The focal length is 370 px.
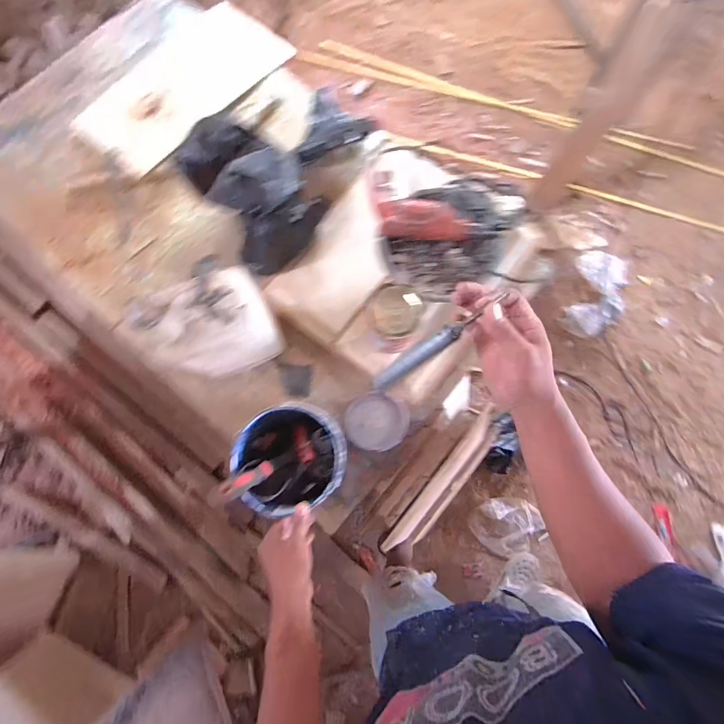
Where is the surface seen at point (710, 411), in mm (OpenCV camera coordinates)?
(1439, 206, 1529)

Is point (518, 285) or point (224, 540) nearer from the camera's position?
point (518, 285)

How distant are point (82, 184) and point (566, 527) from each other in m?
1.28

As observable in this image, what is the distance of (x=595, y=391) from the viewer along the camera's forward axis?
158.0 cm

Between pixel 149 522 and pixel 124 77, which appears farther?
pixel 149 522

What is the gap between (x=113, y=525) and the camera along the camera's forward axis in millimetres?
1433

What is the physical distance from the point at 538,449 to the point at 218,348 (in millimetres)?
518

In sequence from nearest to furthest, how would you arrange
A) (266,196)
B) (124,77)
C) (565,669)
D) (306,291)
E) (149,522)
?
1. (565,669)
2. (266,196)
3. (306,291)
4. (124,77)
5. (149,522)

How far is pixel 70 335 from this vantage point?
5.367ft

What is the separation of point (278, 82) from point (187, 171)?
481 millimetres

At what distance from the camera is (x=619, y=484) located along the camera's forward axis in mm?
1483

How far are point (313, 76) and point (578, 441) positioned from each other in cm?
231.5

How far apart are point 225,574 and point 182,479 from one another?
39.9 cm

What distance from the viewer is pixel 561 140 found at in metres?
1.69

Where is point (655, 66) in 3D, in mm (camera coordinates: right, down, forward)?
(992, -1002, 1253)

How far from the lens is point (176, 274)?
2.926ft

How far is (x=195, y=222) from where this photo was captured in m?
0.88

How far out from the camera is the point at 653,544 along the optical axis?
386 millimetres

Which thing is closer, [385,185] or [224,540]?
[385,185]

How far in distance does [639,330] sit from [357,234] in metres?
1.40

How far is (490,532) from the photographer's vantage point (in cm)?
143.8

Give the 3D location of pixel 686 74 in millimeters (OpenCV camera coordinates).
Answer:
(1086, -962, 1238)

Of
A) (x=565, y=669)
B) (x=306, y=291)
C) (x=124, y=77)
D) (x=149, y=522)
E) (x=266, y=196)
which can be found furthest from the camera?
(x=149, y=522)
